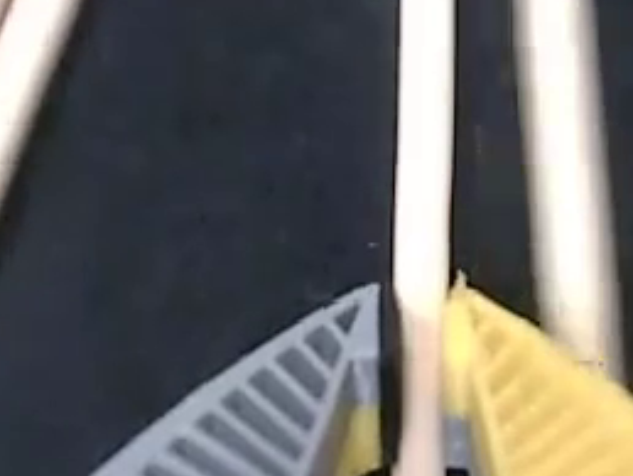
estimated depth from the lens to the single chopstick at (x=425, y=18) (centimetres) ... 12
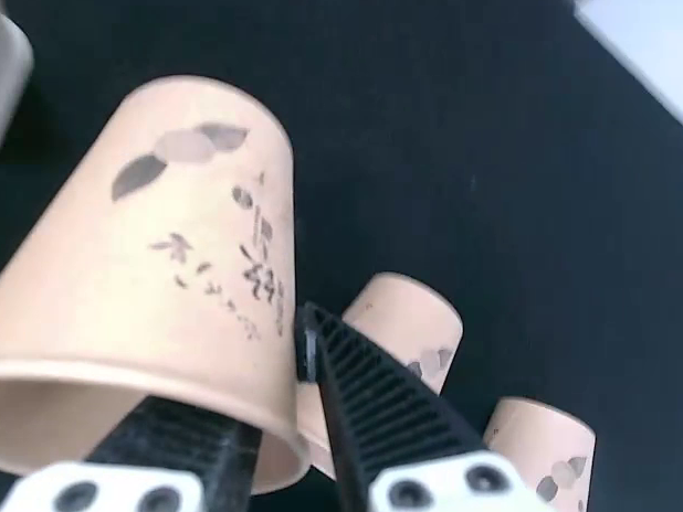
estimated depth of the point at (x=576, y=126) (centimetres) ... 35
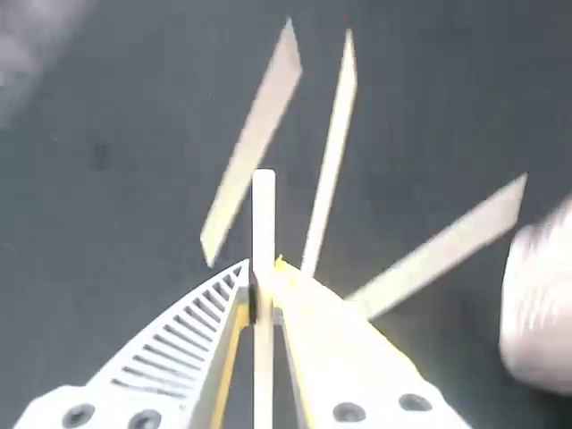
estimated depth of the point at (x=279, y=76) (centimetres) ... 38
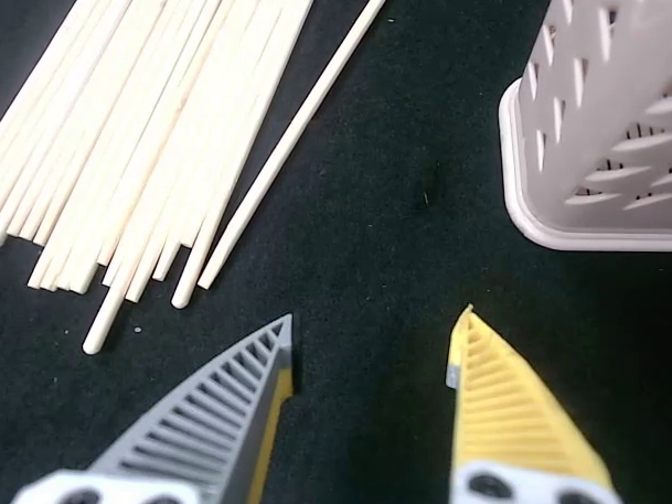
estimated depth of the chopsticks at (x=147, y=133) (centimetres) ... 20
